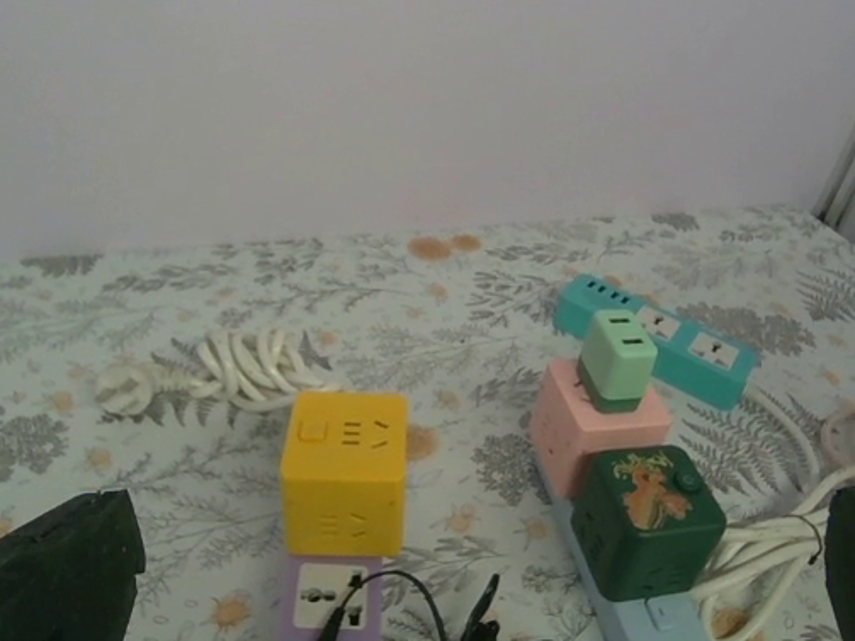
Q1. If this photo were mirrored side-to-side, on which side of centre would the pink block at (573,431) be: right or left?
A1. left

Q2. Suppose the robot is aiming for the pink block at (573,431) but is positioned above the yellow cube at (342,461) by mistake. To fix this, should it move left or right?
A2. right

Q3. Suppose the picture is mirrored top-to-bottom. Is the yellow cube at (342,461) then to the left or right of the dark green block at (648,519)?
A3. left

